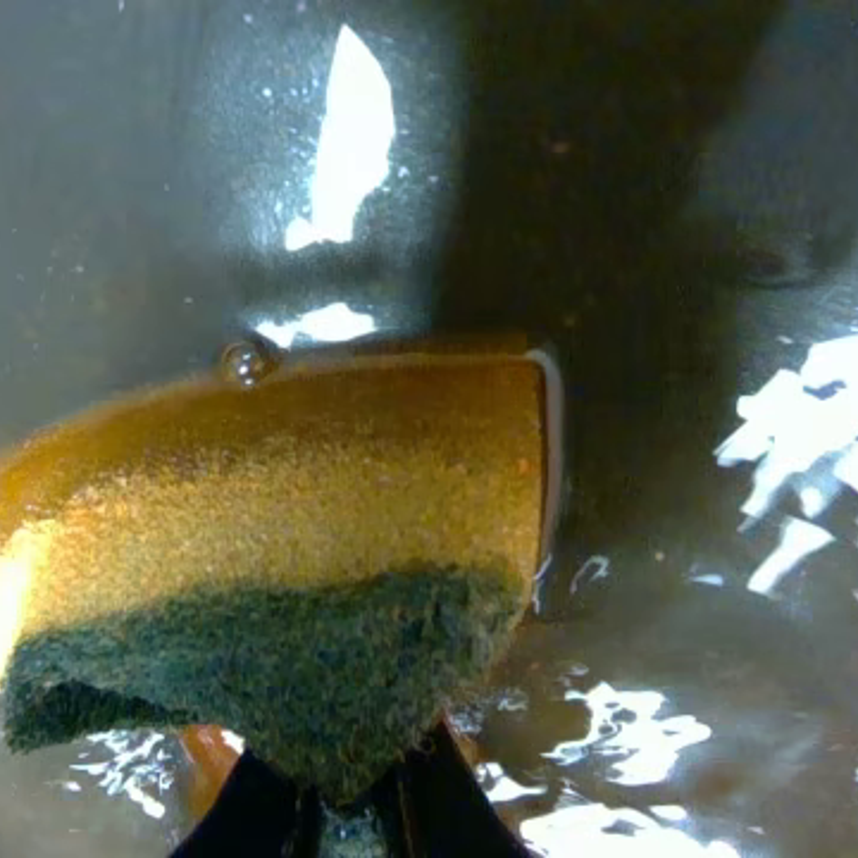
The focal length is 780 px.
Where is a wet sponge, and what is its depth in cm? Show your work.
Position in the image: (272, 537)
Endpoints: (255, 361), (279, 766)
Span in pixels = sqrt((279 - 255)^2 + (766 - 361)^2) = 406 px
True span: about 3.7 cm
Distance = focal length * true span / span in pixels = 780 * 3.7 / 406 = 7.1 cm
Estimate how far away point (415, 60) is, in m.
0.06
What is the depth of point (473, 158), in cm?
6.3
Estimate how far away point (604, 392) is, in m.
0.07
